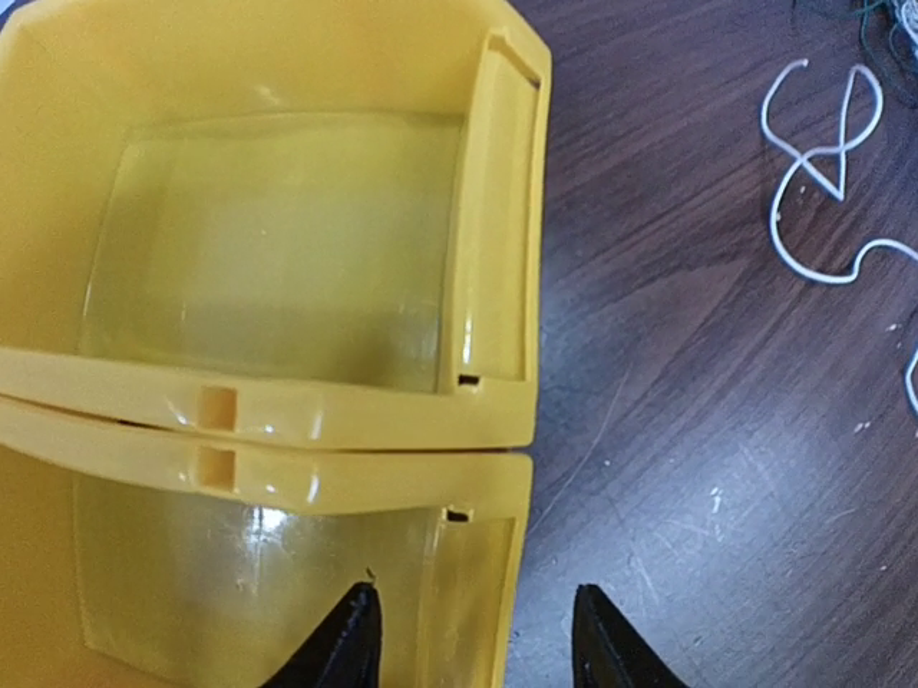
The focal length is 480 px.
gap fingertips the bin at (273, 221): 0.134 m
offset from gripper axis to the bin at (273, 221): 0.069 m left, then 0.067 m up
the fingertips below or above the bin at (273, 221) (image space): below
